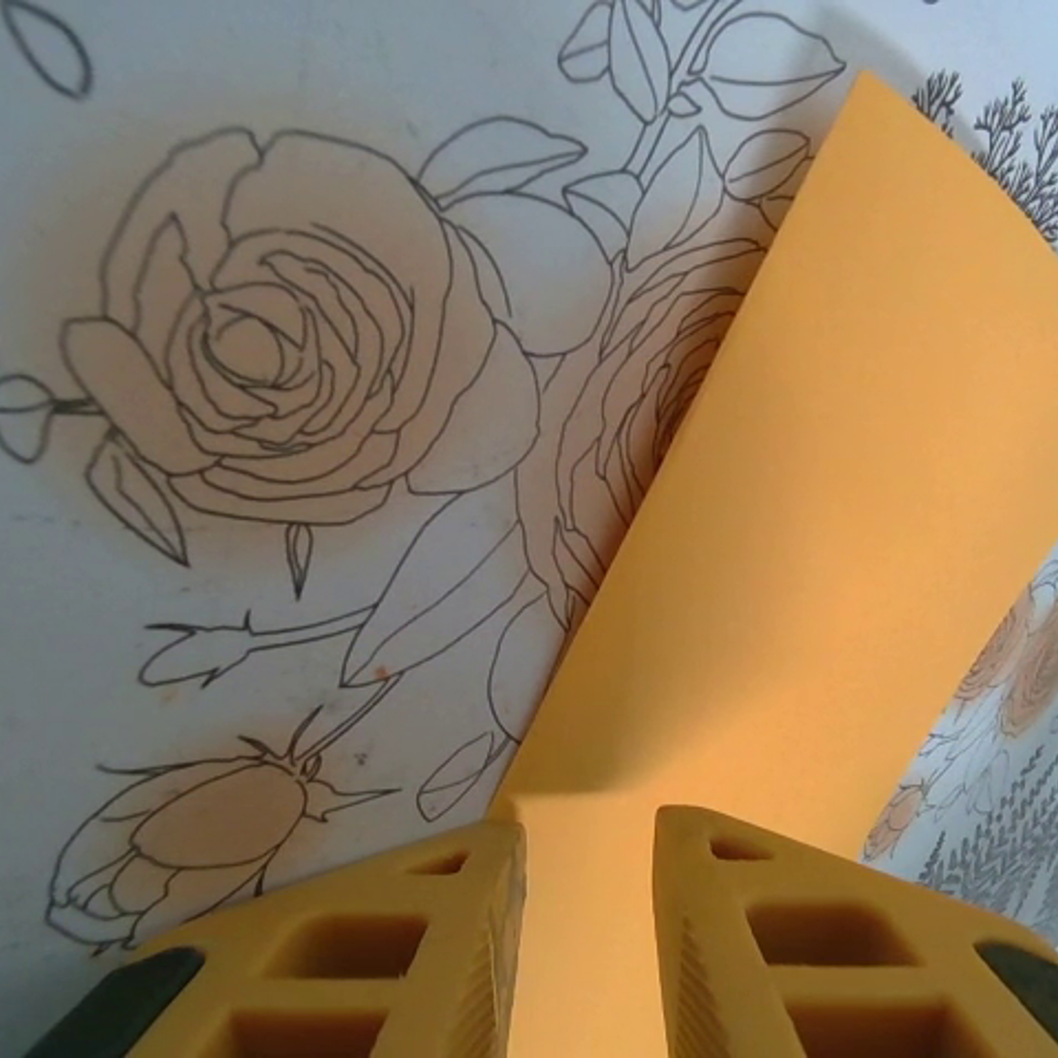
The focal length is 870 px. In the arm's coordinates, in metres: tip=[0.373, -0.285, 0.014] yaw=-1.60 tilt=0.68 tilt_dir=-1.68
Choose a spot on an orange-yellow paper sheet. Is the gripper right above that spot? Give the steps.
Orange-yellow paper sheet: at (920, 397)
Going straight down, the gripper lands at: (561, 830)
Offset right in the image ≈ 0.056 m
Offset up in the image ≈ 0.037 m
Image right, in the arm's axes = (cos(yaw), sin(yaw)) = (cos(-1.60), sin(-1.60)) = (-0.029, -1.000)
Image up, in the arm's axes = (-sin(yaw), cos(yaw)) = (1.000, -0.029)
Move = offset right × image right + offset up × image up = 0.056 × (-0.029, -1.000) + 0.037 × (1.000, -0.029) = (0.035, -0.057) m
Goal = tip + move = (0.373, -0.285) + (0.035, -0.057) = (0.408, -0.342) m
Distance to move = √(0.035² + (-0.057)²) = 0.067 m
Lined up (within 0.02 m)? 0.067 ≥ 0.02, so no
